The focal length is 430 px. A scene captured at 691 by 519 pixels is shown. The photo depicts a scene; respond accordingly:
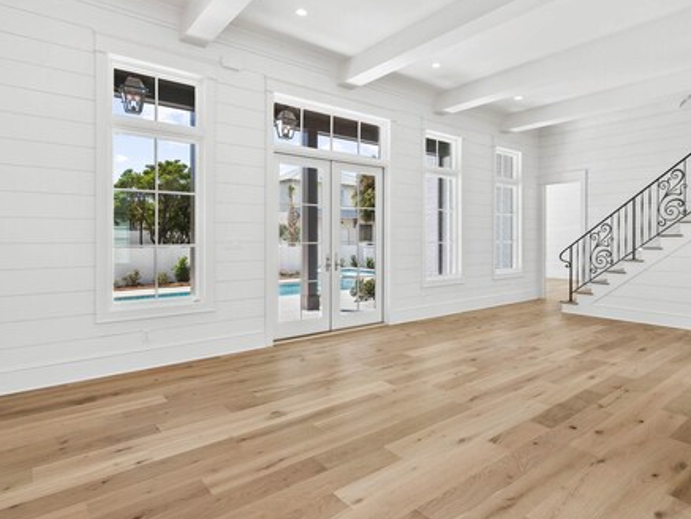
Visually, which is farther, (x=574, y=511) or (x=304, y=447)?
(x=304, y=447)

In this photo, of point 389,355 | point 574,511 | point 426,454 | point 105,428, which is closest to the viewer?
point 574,511

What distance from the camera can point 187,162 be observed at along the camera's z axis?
14.5ft

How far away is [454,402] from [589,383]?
3.99ft

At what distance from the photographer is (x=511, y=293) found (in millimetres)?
7492

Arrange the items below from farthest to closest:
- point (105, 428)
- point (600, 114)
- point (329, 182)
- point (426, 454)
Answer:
point (600, 114) → point (329, 182) → point (105, 428) → point (426, 454)

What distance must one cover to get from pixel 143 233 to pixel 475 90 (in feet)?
14.7

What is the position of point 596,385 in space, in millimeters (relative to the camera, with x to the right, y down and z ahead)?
(2035, 1012, 3319)

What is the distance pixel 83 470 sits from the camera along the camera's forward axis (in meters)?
2.46

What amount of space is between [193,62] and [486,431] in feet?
13.6

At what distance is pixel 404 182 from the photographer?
5933 millimetres

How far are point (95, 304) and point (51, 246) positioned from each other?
0.58 metres

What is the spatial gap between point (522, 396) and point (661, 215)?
5.31 m

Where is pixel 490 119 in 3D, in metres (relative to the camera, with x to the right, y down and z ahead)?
(2.49, -2.38, 7.00)

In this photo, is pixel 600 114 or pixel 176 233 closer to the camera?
pixel 176 233

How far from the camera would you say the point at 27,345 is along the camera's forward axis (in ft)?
12.2

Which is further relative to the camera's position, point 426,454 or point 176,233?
point 176,233

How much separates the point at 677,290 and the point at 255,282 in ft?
18.2

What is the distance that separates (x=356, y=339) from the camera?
5.10 m

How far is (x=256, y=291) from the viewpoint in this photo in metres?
4.76

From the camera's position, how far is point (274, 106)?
4.98 m

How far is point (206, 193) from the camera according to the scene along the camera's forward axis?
14.4 ft

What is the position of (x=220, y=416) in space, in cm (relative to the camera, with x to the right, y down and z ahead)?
(-82, 105, 305)
